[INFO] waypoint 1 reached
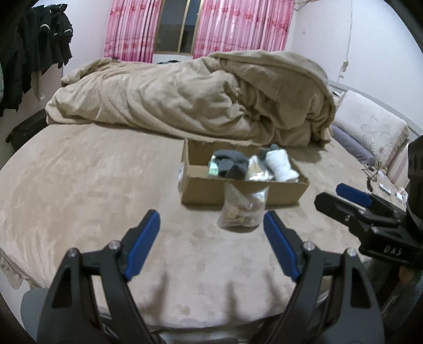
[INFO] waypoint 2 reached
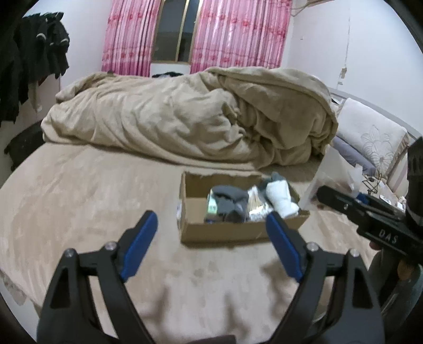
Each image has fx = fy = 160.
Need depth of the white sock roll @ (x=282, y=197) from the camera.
approximately 291 mm
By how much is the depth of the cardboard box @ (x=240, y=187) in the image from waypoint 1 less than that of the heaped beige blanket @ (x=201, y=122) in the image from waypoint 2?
163 mm
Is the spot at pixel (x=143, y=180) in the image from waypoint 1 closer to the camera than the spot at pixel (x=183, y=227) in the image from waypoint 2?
nope
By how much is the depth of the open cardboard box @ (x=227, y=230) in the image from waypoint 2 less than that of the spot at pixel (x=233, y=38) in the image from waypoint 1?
1734 mm
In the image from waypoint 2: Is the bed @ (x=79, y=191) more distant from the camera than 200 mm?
yep
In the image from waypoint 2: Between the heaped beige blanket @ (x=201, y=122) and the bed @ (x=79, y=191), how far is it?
approximately 357 mm
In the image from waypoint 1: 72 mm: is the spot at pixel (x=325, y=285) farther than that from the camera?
yep
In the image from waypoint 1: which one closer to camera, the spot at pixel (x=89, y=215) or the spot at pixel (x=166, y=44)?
the spot at pixel (x=89, y=215)
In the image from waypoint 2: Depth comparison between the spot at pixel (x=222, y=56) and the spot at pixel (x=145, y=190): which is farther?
the spot at pixel (x=222, y=56)
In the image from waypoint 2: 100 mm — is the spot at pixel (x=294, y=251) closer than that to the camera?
yep
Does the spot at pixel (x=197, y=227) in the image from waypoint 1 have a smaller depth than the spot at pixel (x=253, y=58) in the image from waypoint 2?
yep
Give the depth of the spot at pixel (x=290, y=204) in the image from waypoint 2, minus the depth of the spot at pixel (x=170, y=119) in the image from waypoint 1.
-169 mm
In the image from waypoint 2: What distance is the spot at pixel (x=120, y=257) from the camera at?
approximately 66 mm
